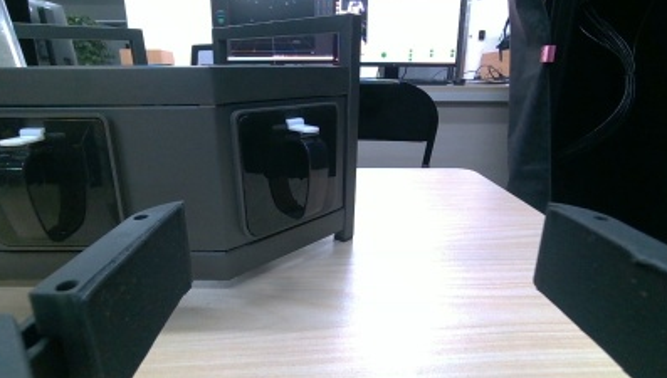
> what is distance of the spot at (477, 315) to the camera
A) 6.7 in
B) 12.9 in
A)
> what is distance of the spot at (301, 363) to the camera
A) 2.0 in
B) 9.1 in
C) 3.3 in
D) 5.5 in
D)
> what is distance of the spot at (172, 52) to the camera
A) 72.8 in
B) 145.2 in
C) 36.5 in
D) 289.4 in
B)
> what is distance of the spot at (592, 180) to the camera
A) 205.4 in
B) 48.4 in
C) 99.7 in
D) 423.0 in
B)
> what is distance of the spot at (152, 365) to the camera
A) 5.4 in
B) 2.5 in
A)
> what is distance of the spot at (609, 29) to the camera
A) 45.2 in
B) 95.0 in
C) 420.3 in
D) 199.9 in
A)
